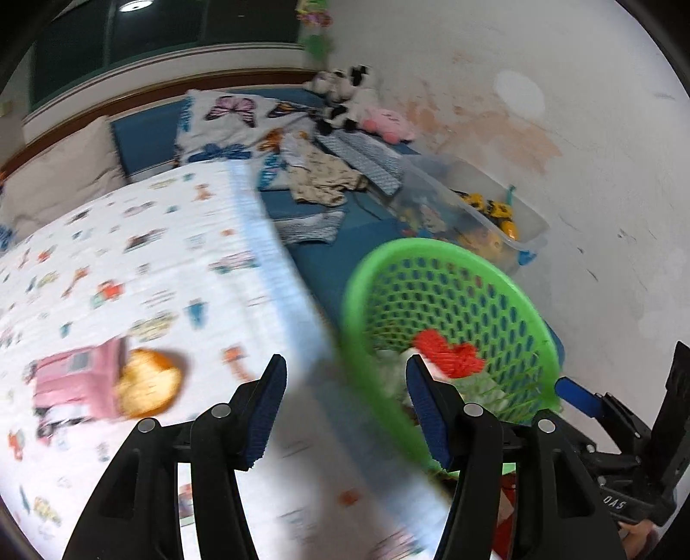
Q: How far does the bedsheet seen at (151,275) lie from the point of view of this shot, in centimetres?
A: 22.3
Q: Length of the straight line joining the bedsheet seen at (151,275) and the orange scrap seen at (148,384), in centimetres?
A: 13.0
Q: What's the depth of the orange scrap seen at (148,384) in this frame, in centimetres?
A: 14.4
Q: Find the distance between point (413,481) and the camera. Answer in centimetres.
A: 14.8
Q: Give the depth of point (332,296) relative to the camera. Answer in centimetres.
A: 64.4
Q: How distant is point (287,486) from point (332,296), in centimetres?
A: 52.0
Q: Is point (156,297) in front of point (276,390), as seen from the camera? Write 1 for yes and 0 for no.
A: 0
